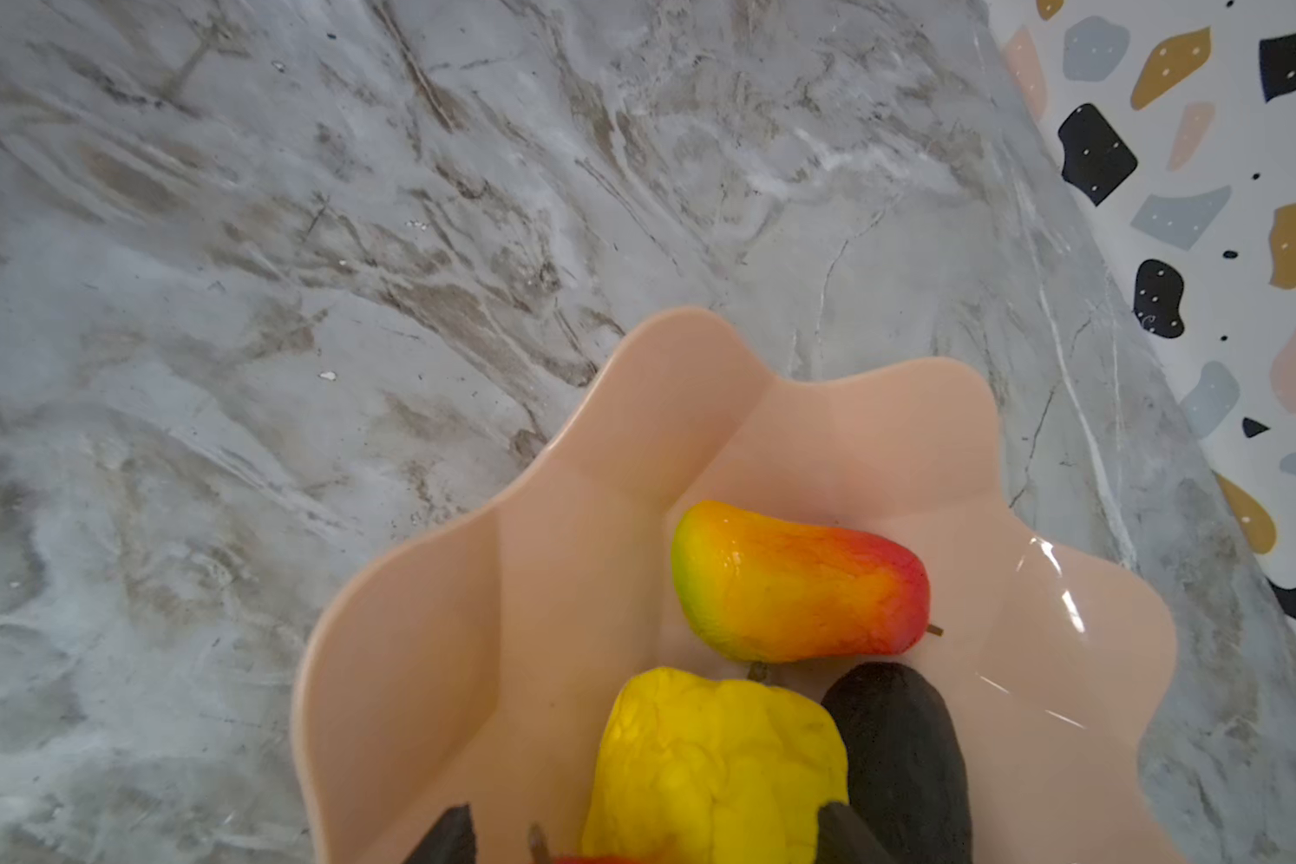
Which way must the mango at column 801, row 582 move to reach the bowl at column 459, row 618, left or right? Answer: left
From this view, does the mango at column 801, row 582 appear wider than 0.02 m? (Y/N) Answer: Y
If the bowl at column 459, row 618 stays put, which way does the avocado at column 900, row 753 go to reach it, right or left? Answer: left
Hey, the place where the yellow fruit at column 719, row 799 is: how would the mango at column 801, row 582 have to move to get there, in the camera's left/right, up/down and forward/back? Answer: 0.026 m to the left, 0.039 m down, 0.031 m back
